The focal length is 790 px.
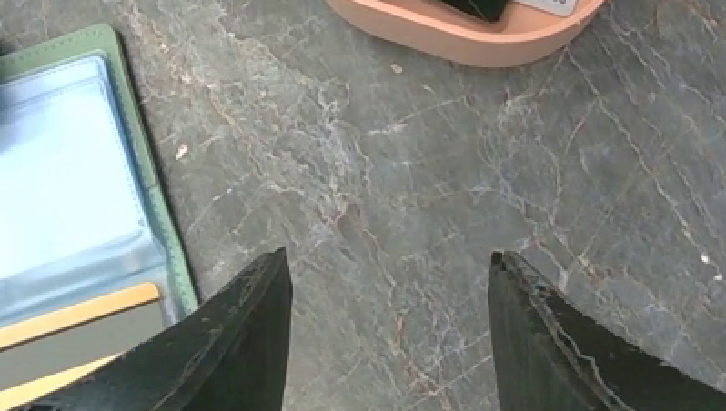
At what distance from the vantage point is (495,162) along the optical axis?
0.820ft

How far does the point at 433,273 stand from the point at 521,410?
14.2cm

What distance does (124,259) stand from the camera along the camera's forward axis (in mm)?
250

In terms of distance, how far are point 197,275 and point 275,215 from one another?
0.104 feet

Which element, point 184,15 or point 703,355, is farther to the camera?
point 184,15

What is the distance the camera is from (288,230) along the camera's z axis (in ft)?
0.83

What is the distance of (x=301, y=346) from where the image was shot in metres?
0.25

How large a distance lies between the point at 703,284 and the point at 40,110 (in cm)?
21.7

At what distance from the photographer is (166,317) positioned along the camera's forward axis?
248mm

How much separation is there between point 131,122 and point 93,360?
7.6 centimetres

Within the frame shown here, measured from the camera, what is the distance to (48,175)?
0.832 feet

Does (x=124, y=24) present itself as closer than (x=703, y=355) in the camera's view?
No

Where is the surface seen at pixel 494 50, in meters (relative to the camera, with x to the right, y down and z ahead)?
(0.037, -0.043, 0.216)

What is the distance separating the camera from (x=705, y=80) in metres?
0.25

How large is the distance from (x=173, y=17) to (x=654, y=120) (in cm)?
16.1

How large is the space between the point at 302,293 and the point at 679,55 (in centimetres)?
14.3

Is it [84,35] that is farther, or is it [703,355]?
[84,35]

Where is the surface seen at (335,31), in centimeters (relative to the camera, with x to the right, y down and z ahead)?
(-0.9, -5.7, 25.7)

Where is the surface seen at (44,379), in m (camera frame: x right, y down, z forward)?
(-0.098, 0.053, 0.248)

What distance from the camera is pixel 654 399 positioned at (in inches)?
3.10

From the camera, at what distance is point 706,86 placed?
0.25 m
